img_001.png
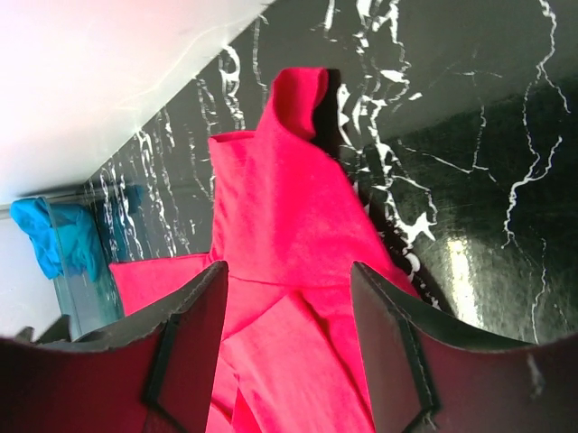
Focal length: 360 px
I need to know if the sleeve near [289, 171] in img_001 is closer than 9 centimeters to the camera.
Nope.
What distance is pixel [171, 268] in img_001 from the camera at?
44.2 centimeters.
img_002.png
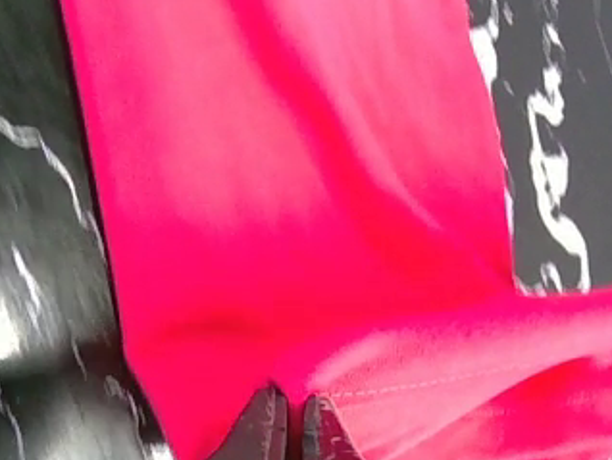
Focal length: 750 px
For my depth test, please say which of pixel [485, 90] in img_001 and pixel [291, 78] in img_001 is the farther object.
Pixel [291, 78] in img_001.
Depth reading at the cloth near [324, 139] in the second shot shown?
24.8 centimeters.
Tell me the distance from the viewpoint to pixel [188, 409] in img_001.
9.1 centimeters.
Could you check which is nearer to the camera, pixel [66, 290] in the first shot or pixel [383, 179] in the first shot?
Pixel [383, 179] in the first shot.
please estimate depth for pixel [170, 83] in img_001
31.8 centimeters.
